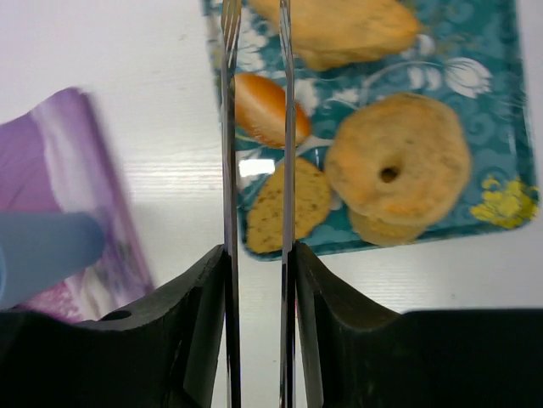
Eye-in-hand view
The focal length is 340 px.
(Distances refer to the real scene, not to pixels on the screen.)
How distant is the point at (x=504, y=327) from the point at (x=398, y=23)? Roughly 26.3 centimetres.
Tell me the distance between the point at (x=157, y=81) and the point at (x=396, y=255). Roughly 29.1 centimetres.
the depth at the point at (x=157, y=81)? Roughly 33.7 centimetres.
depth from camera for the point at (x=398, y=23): Roughly 24.2 centimetres.
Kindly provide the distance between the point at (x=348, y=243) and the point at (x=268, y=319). Roughly 11.1 centimetres.
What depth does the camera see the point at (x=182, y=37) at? Roughly 33.0 centimetres.
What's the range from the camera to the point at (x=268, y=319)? Roughly 33.8 centimetres.
